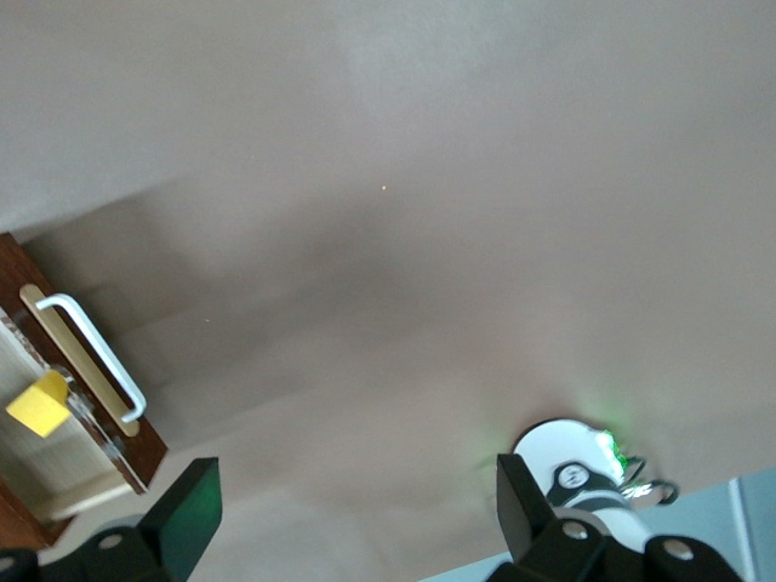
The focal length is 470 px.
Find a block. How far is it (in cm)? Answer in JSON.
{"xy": [39, 404], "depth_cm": 51.5}
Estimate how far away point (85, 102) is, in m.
0.568
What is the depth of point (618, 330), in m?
0.713
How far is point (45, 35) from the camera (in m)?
0.541
